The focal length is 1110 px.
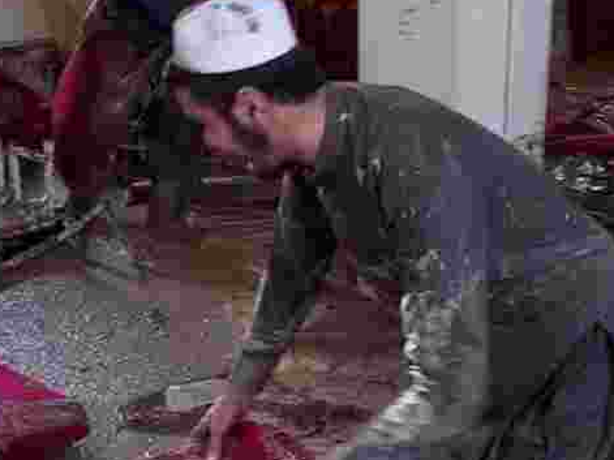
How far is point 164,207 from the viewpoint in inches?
190

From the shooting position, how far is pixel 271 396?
3198 mm

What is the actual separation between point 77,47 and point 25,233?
84cm

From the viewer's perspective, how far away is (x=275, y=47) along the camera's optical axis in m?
1.47

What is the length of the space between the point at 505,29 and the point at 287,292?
95.0 inches

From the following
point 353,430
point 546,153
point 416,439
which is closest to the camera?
point 416,439

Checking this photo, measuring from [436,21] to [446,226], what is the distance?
2.54 m

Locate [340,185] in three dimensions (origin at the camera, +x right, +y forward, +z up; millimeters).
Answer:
(47, 1575, 63)

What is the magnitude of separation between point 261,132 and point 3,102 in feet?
12.0

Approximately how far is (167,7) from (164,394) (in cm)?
187

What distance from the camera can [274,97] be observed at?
1.50 metres

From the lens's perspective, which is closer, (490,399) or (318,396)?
(490,399)

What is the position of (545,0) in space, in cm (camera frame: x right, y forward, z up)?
(88, 419, 85)

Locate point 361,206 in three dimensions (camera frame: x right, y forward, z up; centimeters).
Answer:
(8, 158, 3)

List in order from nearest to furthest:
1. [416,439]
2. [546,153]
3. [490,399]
[416,439] → [490,399] → [546,153]

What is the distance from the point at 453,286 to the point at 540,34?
295cm

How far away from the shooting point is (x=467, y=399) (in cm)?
148

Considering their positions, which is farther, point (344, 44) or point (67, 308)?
point (344, 44)

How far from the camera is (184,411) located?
9.96 ft

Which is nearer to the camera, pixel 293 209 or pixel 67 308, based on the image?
pixel 293 209

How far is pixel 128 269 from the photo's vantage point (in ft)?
14.2

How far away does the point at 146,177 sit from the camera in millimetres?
4974

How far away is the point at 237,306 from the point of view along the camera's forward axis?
3918mm
